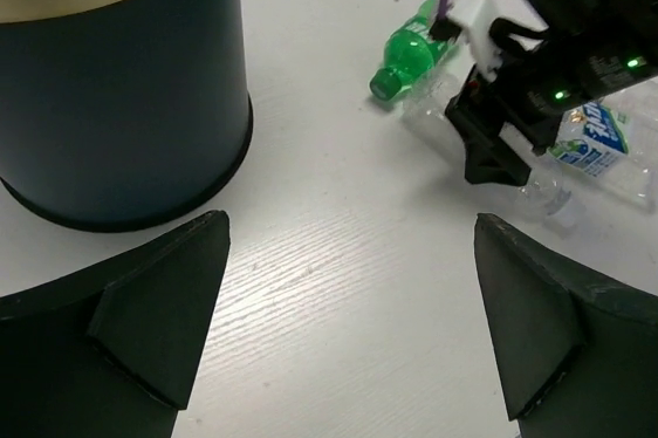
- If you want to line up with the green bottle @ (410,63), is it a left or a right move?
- Looks like right.
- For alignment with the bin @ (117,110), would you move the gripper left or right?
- For the bin @ (117,110), it's left.
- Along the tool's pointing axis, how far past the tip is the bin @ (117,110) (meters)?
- 0.118 meters along the approach axis.
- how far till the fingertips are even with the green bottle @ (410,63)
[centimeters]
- The green bottle @ (410,63) is 32.1 centimeters ahead.
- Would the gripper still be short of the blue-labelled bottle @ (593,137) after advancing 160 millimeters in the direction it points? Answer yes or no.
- yes
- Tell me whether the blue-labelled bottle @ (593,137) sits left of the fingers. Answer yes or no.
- no
